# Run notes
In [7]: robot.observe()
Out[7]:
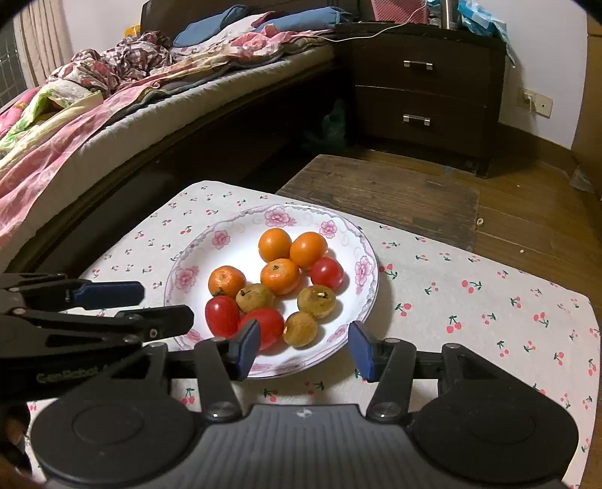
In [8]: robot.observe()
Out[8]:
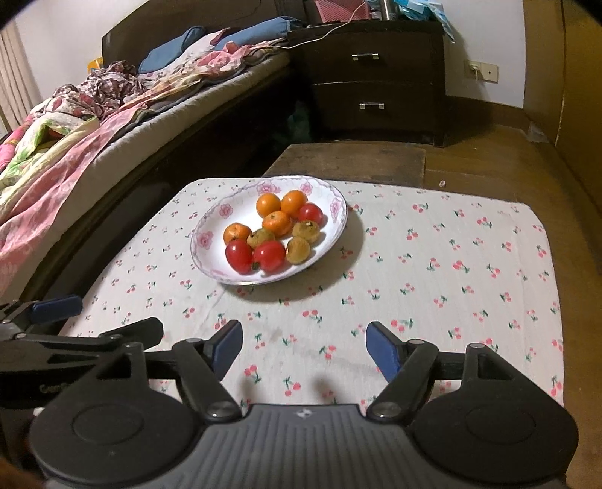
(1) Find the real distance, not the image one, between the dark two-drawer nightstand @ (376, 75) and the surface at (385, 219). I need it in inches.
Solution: approximately 31.3 inches
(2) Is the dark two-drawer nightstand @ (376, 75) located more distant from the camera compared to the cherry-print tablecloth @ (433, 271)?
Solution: yes
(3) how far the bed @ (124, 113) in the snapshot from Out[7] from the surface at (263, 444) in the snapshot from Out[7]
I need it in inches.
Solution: approximately 18.8 inches
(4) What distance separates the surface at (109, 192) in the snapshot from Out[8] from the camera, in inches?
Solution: approximately 15.6 inches
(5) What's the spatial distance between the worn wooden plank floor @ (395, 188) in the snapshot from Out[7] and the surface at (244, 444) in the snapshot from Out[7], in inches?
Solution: approximately 14.9 inches
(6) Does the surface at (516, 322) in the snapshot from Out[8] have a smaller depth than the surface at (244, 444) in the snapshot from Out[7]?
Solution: no
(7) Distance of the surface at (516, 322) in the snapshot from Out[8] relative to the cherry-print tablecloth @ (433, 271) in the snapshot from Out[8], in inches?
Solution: approximately 3.9 inches
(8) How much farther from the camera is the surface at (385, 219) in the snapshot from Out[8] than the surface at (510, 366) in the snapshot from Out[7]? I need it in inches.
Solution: 6.0 inches
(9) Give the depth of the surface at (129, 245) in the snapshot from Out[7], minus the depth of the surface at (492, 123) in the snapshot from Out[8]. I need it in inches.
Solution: -27.3 inches
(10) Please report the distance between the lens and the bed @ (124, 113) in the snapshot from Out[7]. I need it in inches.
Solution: approximately 12.9 inches
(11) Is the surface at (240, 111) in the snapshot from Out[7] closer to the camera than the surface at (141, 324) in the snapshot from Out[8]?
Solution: no
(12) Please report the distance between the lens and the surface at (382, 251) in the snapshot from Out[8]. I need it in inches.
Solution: approximately 11.4 inches
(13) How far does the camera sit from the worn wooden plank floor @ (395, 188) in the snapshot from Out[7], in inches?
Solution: approximately 14.5 inches
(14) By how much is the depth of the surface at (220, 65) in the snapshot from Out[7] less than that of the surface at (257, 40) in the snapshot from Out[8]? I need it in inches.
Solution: 15.0 inches
